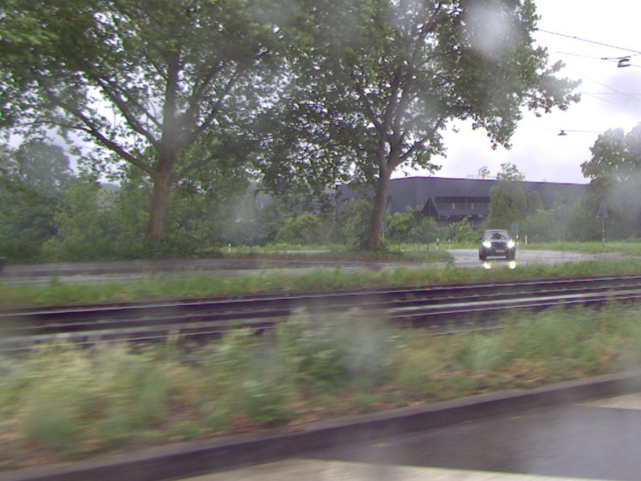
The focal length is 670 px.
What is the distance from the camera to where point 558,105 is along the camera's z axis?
28923mm

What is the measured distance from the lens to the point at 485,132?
3911cm

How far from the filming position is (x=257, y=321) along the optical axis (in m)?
9.15

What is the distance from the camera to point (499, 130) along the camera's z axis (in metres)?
39.6

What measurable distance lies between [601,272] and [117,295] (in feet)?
39.1

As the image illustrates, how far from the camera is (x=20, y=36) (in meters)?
18.9

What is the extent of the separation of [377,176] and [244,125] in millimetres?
7332

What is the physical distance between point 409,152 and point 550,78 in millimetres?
11223

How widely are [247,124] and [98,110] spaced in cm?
838

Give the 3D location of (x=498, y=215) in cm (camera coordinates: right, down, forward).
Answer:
(2027, -270, 7434)

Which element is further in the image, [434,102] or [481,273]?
[434,102]

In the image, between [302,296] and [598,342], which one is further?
[302,296]

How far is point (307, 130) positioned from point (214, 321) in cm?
2471

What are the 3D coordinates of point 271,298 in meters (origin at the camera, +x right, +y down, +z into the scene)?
(-0.84, 0.97, 11.94)

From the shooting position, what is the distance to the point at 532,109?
2883 centimetres

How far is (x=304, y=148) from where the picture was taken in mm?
38538

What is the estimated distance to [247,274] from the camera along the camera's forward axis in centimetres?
1302

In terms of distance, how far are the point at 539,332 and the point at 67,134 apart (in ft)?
107

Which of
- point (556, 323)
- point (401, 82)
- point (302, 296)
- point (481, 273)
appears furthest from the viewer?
point (401, 82)

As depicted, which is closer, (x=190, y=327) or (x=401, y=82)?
(x=190, y=327)

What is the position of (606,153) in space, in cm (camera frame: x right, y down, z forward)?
(2794, -811, 6293)

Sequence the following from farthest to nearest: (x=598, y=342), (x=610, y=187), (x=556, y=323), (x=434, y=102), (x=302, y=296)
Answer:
1. (x=610, y=187)
2. (x=434, y=102)
3. (x=302, y=296)
4. (x=556, y=323)
5. (x=598, y=342)

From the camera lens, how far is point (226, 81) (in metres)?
30.4
